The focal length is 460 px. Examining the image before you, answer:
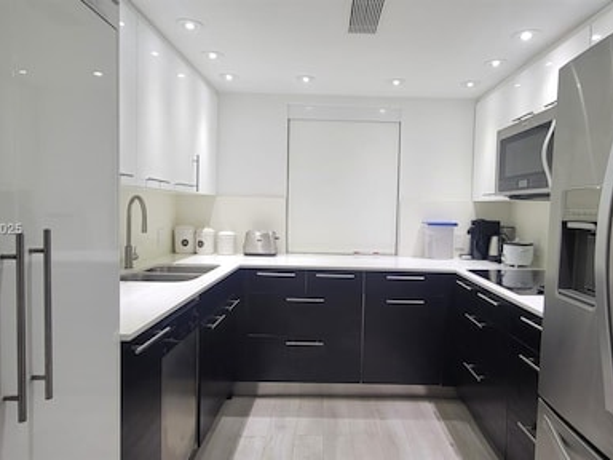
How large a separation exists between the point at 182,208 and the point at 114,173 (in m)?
2.52

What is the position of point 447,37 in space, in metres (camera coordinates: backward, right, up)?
(-2.38, 0.75, 1.01)

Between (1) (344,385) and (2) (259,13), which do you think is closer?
(2) (259,13)

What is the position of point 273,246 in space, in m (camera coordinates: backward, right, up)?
(-3.58, -0.25, -0.13)

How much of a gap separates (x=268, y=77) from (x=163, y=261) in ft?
4.80

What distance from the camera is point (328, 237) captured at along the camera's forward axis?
3.80m

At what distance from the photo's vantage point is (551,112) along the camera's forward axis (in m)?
2.16

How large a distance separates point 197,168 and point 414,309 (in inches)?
68.8

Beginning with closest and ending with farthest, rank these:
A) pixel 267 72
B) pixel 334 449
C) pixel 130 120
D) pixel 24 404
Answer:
pixel 24 404 → pixel 130 120 → pixel 334 449 → pixel 267 72

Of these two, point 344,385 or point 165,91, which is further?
point 344,385

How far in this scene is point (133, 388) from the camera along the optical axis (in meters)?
1.49

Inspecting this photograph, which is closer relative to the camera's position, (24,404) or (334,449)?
(24,404)

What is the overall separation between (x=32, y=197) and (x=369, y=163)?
122 inches

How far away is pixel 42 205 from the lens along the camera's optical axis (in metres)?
0.93

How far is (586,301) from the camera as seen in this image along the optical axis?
4.12 feet

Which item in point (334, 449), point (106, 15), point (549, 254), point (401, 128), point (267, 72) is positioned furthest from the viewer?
point (401, 128)

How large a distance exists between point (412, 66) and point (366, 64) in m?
0.29

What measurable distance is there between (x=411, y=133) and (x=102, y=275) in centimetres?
299

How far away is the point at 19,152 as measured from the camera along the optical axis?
0.86 m

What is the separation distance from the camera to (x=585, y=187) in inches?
49.2

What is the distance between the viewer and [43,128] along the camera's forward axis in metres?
0.93

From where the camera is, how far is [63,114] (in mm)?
993

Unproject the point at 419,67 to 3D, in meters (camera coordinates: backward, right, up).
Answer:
(-2.89, 0.72, 1.04)
